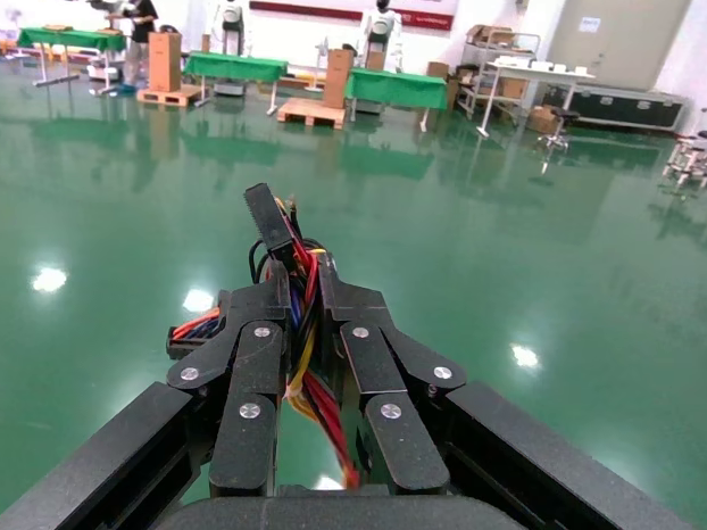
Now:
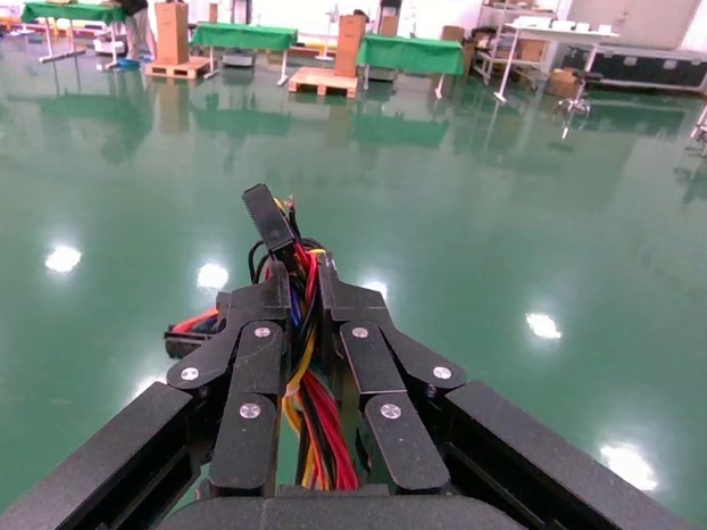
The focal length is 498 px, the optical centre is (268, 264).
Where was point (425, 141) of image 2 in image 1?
[411, 172]
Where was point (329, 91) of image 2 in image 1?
[316, 122]
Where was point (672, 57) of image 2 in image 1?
[645, 98]
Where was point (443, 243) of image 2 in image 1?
[425, 273]
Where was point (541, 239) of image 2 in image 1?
[521, 270]
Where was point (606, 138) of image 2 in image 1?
[584, 173]
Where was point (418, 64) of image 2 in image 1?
[404, 98]
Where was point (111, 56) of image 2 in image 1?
[105, 82]
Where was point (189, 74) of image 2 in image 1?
[180, 101]
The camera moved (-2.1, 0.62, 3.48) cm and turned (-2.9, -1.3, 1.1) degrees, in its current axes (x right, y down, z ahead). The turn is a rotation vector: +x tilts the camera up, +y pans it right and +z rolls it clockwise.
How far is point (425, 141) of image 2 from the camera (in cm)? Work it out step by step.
In image 1: (411, 172)
Lens distortion: small
With the camera's turn undone = (411, 172) rotated by (2.9, 1.3, -1.1) degrees = (423, 142)
Parallax in x = 423 − 425 = -2 px, too small to triangulate
Estimated depth ≈ 481.8 cm
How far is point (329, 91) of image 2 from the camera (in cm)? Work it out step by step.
In image 1: (316, 122)
Lens distortion: small
With the camera's turn undone = (316, 122) rotated by (2.9, 1.3, -1.1) degrees = (325, 93)
Parallax in x = 325 − 329 = -4 px, too small to triangulate
Estimated depth ≈ 628.8 cm
